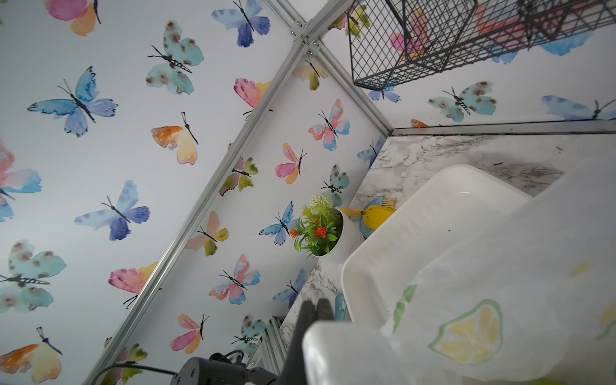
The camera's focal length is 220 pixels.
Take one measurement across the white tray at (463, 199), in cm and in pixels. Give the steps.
True span ≈ 34.9 cm
Opposite edges: (346, 303), (494, 177)
Apparent span = √((494 - 346)² + (303 - 177)²) = 194 px
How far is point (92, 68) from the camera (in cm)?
45.8
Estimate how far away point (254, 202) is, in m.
0.649
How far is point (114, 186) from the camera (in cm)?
51.0
